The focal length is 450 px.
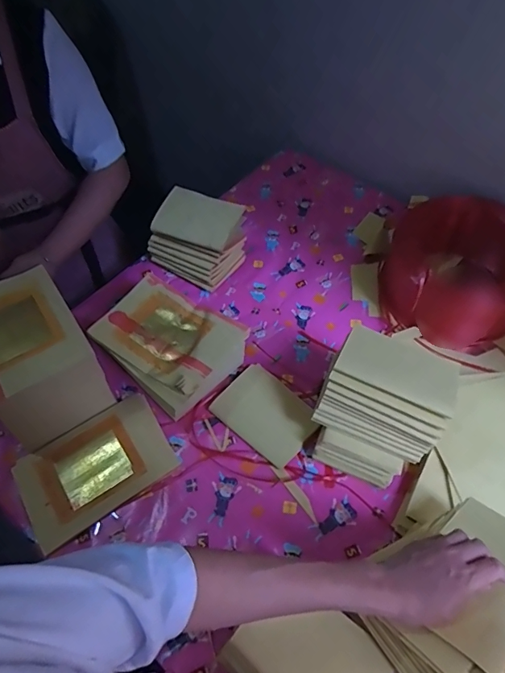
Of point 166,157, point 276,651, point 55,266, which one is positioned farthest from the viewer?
point 166,157

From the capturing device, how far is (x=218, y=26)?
49.99 inches

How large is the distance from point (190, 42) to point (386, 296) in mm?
978

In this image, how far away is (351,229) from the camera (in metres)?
0.98

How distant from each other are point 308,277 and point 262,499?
449 millimetres

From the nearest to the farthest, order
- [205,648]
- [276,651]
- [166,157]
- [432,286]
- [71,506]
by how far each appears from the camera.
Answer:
1. [276,651]
2. [205,648]
3. [71,506]
4. [432,286]
5. [166,157]

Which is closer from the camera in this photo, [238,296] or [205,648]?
[205,648]

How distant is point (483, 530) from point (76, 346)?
23.90 inches

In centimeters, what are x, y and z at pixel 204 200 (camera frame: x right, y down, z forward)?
(-9.0, -25.7, 85.2)

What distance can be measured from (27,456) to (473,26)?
3.930 ft

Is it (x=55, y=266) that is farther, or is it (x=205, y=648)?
(x=55, y=266)

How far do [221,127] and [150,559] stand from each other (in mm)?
1546

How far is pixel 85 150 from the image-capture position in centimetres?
82.4

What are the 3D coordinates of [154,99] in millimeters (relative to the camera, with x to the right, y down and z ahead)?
(-295, -714, 1356)

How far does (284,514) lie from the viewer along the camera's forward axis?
687 mm

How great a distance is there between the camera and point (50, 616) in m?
0.27

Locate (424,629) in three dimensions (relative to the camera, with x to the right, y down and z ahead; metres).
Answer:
(0.169, 0.287, 0.441)

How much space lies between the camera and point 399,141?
41.00 inches

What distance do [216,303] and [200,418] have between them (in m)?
0.25

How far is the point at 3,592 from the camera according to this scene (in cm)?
26.3

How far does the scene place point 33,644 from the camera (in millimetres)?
249

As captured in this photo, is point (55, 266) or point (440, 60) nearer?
point (55, 266)

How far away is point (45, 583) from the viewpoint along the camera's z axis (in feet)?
0.92
